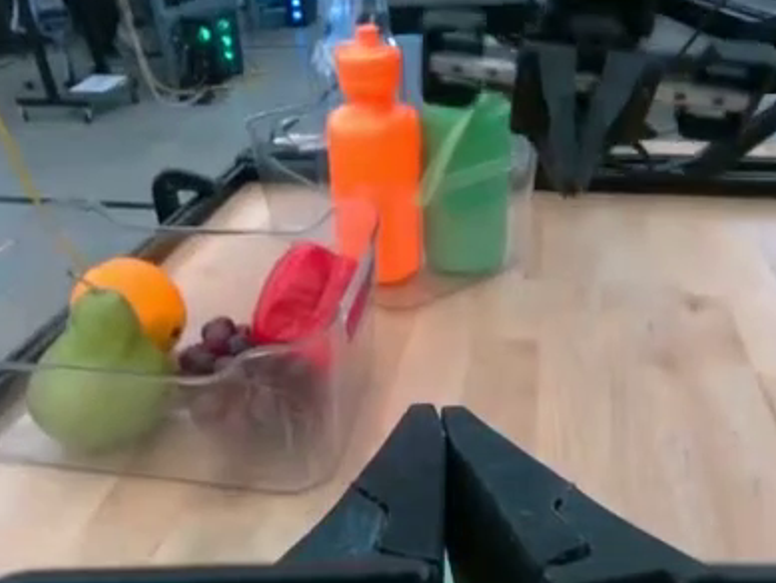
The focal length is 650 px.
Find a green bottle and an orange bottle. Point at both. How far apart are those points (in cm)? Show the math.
Green bottle: at (473, 178), depth: about 48.7 cm
Orange bottle: at (374, 150), depth: about 47.1 cm
Difference in the image plane: about 7.7 cm
Depth difference = 48.7 - 47.1 = 1.6 cm
Straight-line distance = sqrt(difference in the image plane^2 + depth difference^2) = sqrt(7.7^2 + 1.6^2) = 7.9 cm
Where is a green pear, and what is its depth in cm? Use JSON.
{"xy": [96, 382], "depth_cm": 32.6}
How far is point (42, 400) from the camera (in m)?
0.35
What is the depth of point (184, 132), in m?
3.69
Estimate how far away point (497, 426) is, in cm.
39.2
